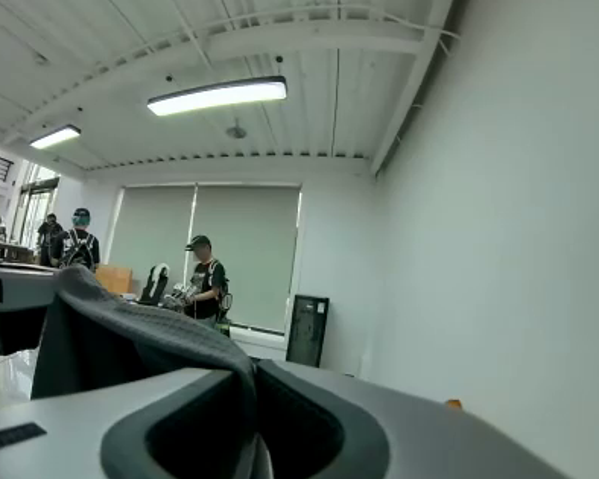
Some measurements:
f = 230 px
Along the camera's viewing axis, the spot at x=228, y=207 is 3.27 m out.
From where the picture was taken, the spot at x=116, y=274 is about 2.92 m away.
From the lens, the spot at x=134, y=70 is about 1.32 m away.
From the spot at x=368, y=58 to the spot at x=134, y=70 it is 1.81 m.
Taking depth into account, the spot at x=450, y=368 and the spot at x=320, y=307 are 1.47 m apart.
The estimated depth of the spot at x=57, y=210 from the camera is 3.42 m.
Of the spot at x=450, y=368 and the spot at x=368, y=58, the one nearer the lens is the spot at x=450, y=368.
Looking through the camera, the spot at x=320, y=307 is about 2.36 m away.
